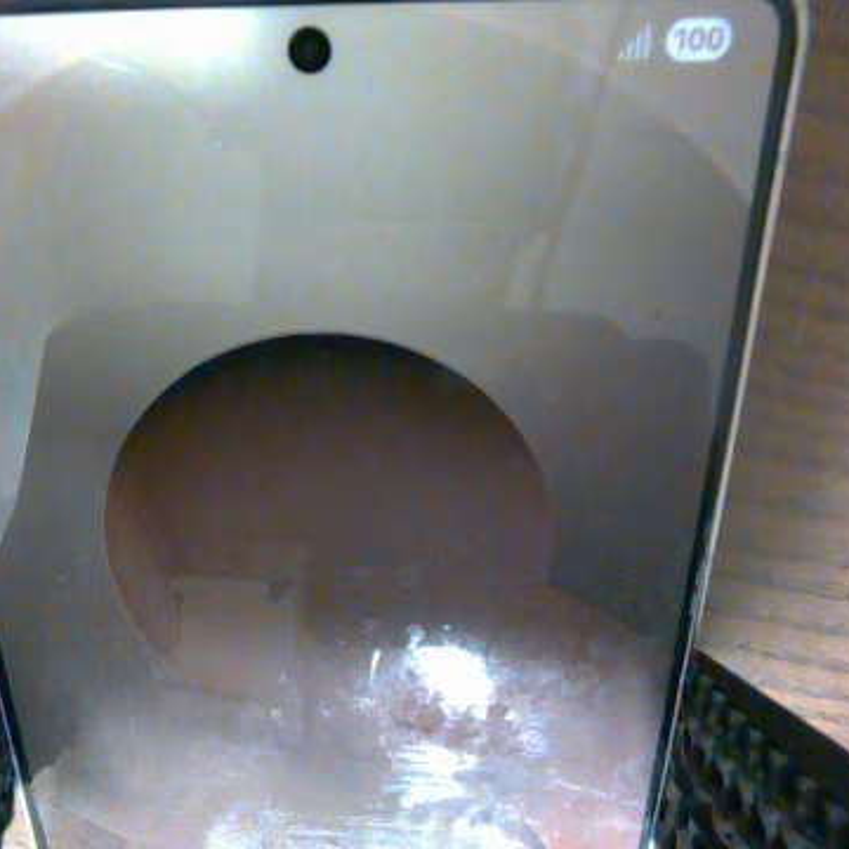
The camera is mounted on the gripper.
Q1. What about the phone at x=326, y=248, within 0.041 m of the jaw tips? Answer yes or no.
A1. no

